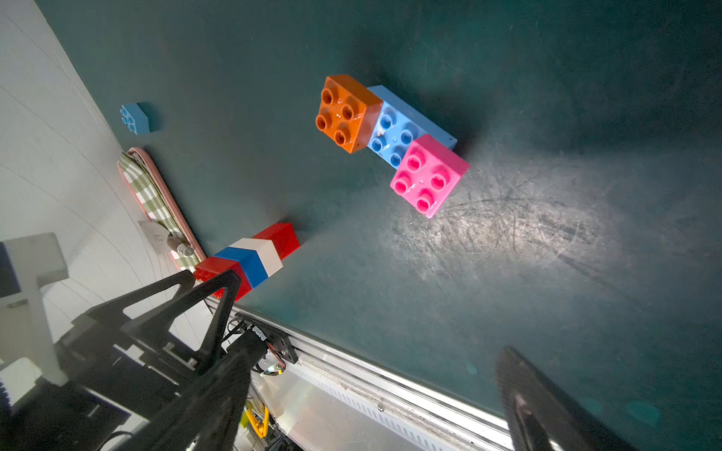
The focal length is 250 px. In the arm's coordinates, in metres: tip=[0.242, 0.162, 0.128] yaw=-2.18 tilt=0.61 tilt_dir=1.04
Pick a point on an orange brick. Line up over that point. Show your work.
Orange brick: pixel (348, 111)
Spot straight below the gripper: (462, 225)
Gap right in the image ≈ -0.069 m
Gap up in the image ≈ 0.071 m
Image right, in the arm's axes = (cos(yaw), sin(yaw)) = (cos(-2.18), sin(-2.18)) = (-0.572, -0.820)
Image up, in the arm's axes = (-sin(yaw), cos(yaw)) = (0.820, -0.572)
Move = gap right × image right + gap up × image up = -0.069 × (-0.572, -0.820) + 0.071 × (0.820, -0.572) = (0.098, 0.016) m
Target = tip + move = (0.242, 0.162) + (0.098, 0.016) = (0.340, 0.178) m
Distance to move = √(0.098² + 0.016²) = 0.099 m
Lined up already (within 0.02 m)? 0.099 ≥ 0.02, so no
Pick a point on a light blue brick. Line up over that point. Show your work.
Light blue brick: pixel (402, 129)
Spot straight below the gripper: (462, 225)
Gap right in the image ≈ -0.043 m
Gap up in the image ≈ 0.062 m
Image right, in the arm's axes = (cos(yaw), sin(yaw)) = (cos(-2.18), sin(-2.18)) = (-0.572, -0.820)
Image up, in the arm's axes = (-sin(yaw), cos(yaw)) = (0.820, -0.572)
Move = gap right × image right + gap up × image up = -0.043 × (-0.572, -0.820) + 0.062 × (0.820, -0.572) = (0.075, 0.000) m
Target = tip + move = (0.242, 0.162) + (0.075, 0.000) = (0.317, 0.162) m
Distance to move = √(0.075² + 0.000²) = 0.075 m
Lined up already (within 0.02 m)? 0.075 ≥ 0.02, so no
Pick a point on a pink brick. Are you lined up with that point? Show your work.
Pink brick: pixel (430, 175)
Spot straight below the gripper: (462, 225)
Gap right in the image ≈ -0.014 m
Gap up in the image ≈ 0.045 m
Image right, in the arm's axes = (cos(yaw), sin(yaw)) = (cos(-2.18), sin(-2.18)) = (-0.572, -0.820)
Image up, in the arm's axes = (-sin(yaw), cos(yaw)) = (0.820, -0.572)
Move = gap right × image right + gap up × image up = -0.014 × (-0.572, -0.820) + 0.045 × (0.820, -0.572) = (0.045, -0.014) m
Target = tip + move = (0.242, 0.162) + (0.045, -0.014) = (0.287, 0.148) m
Distance to move = √(0.045² + (-0.014)²) = 0.047 m
Lined up (within 0.02 m)? 0.047 ≥ 0.02, so no
